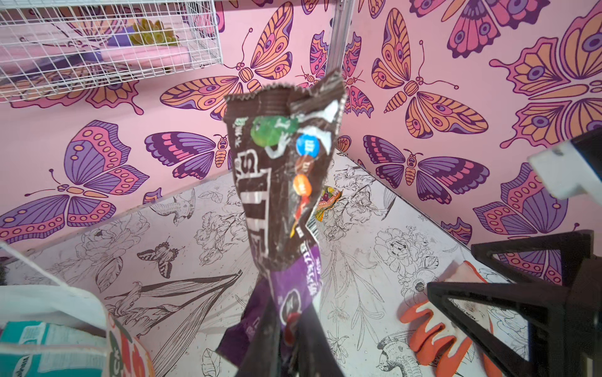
If I drew a straight line from the point at <188, 63> to the point at <167, 224>, how long would it be?
A) 78.7 centimetres
B) 35.9 centimetres
B) 35.9 centimetres
closer to camera: the point at <167, 224> or the point at <348, 195>?
A) the point at <348, 195>
B) the point at <167, 224>
B) the point at <167, 224>
Work out how far the point at <335, 216> is from the camera's viewpoint.
A) 159.4 centimetres
B) 54.6 centimetres
C) 93.3 centimetres
D) 32.0 centimetres
B) 54.6 centimetres
Say the depth of the point at <260, 143>.
A) 7.8 centimetres
B) 4.1 centimetres
A) 7.8 centimetres
The point at <188, 63> vs the point at <445, 340>, which is nearer the lens?
A) the point at <188, 63>
B) the point at <445, 340>
A) the point at <188, 63>
